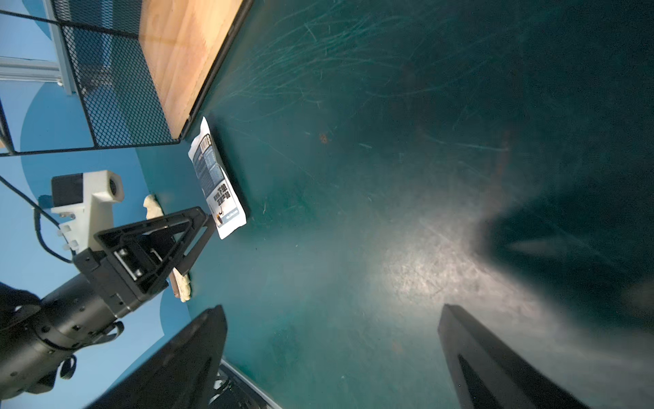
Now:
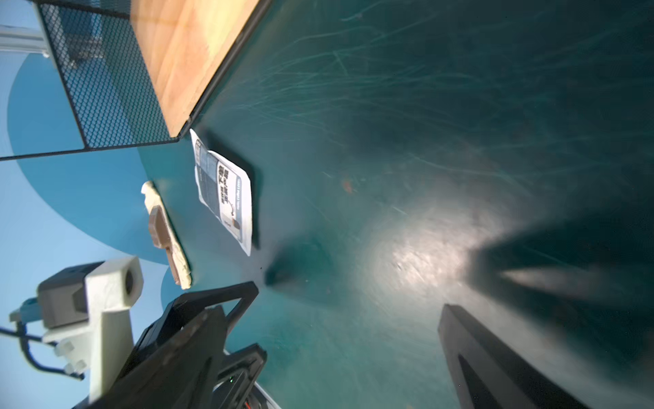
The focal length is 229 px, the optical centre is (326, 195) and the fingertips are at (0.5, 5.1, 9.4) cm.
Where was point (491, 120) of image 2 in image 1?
[419, 46]
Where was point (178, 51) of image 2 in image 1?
[180, 54]
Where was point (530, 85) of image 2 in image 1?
[440, 11]
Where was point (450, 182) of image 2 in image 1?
[399, 107]
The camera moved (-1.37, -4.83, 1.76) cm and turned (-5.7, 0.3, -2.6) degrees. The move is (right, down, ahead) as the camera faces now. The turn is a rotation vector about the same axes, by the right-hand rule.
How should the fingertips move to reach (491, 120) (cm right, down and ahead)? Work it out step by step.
In image 1: (419, 46)
Lens distortion: small, but non-square pixels can throw off triangulation
Depth ≈ 8.5 cm
Right of the camera ≈ 6.1 cm
Down from the camera ≈ -2.6 cm
Offset = (right, down, depth) - fingertips = (6.1, -2.6, 8.5) - (0.5, 5.1, 9.4) = (5.6, -7.7, -0.9) cm
Is that point where the fingertips would close? no
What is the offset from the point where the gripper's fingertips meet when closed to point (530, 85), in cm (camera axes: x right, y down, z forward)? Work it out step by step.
In image 1: (440, 11)
Lens distortion: small, but non-square pixels can throw off triangulation
Depth ≈ 7.5 cm
Right of the camera ≈ 6.7 cm
Down from the camera ≈ -3.4 cm
Offset = (right, down, depth) - fingertips = (6.7, -3.4, 7.5) - (0.5, 5.1, 9.4) = (6.2, -8.5, -1.9) cm
Is that point where the fingertips would close? no
